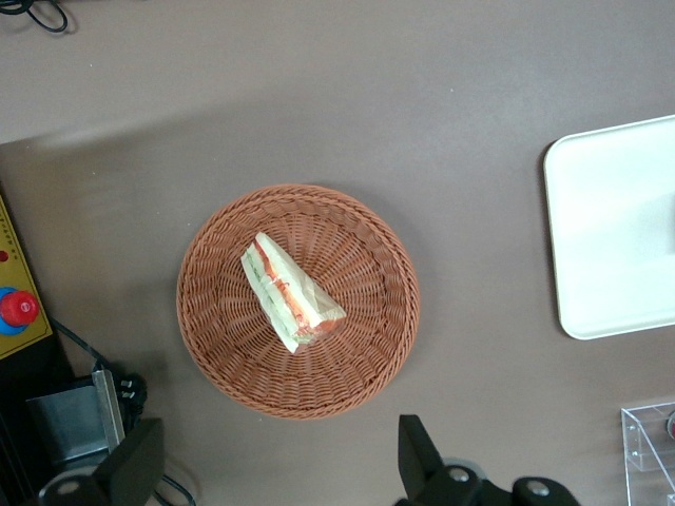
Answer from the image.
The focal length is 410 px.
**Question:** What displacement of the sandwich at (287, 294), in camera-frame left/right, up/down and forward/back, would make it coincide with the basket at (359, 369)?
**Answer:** 8.1cm to the right; 10.5cm down; 8.8cm forward

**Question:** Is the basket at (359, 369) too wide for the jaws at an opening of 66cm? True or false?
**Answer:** false

